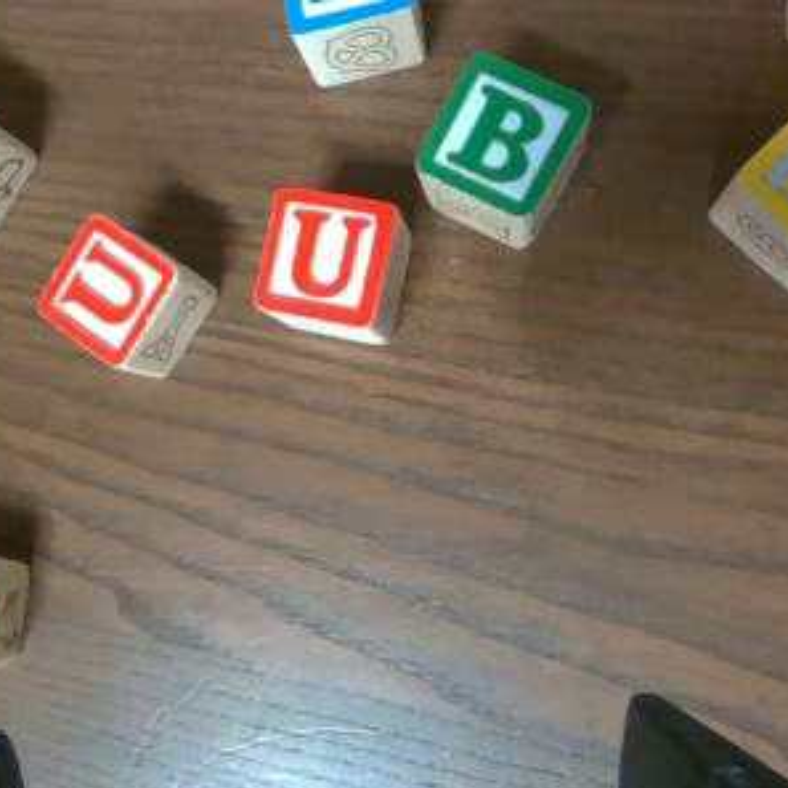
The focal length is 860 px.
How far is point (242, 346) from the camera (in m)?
0.241
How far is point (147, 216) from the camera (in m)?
0.248
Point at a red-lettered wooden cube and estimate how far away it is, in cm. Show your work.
Position in the image: (338, 248)
Edge pixels: (319, 333), (347, 198)
Size in the image = sqrt((347 - 319)**2 + (333 - 198)**2) = 138 px
Physical size ~ 3.2 cm
Depth = focal length * physical size / size in the image = 860 * 3.2 / 138 = 19.9 cm
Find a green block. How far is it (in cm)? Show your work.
Position in the image: (513, 120)
Edge pixels: (474, 197), (535, 74)
Size in the image = sqrt((535 - 474)**2 + (197 - 74)**2) = 137 px
Physical size ~ 3.0 cm
Depth = focal length * physical size / size in the image = 860 * 3.0 / 137 = 18.8 cm
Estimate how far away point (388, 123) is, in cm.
23.0
